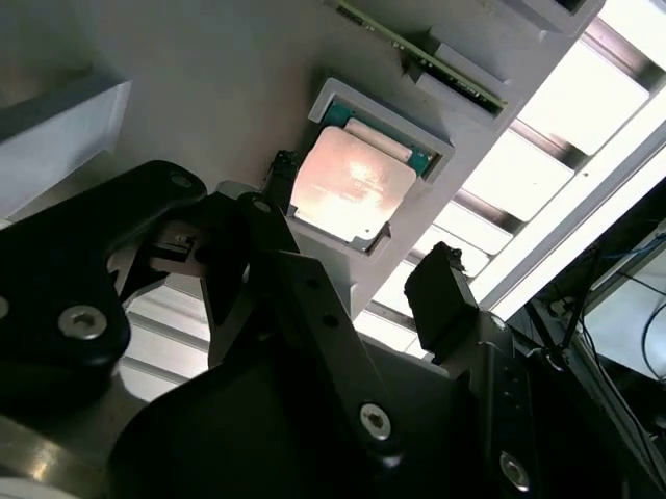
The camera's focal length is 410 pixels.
Could you estimate how far point (223, 403) is from the camera?
Roughly 2.5 inches
I'm trying to figure out if point (461, 221) or point (516, 122) is closer to the camera. Which?
Point (516, 122)
Point (515, 42) and point (539, 300): distance?
Roughly 50.9 inches
What's the distance to point (515, 42) from the camera position?
Roughly 5.9 inches
Of point (539, 300) and point (480, 136), is the latter farther from the camera?
No
Along the viewing direction, how far away is point (416, 245)?
Roughly 8.3 inches
